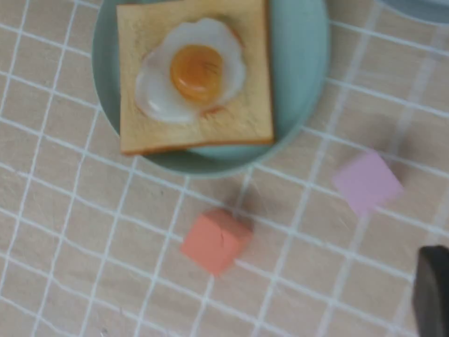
1. 0.6 inches wide hole, the pink cube pass or not
nope
2. Guess how far the pink cube is from the lens. Write numbers in words.
eleven inches
3. Could you work out the distance between the plate seen at column 299, row 15 and the pink cube seen at column 365, row 181? Write numbers in words.
five inches
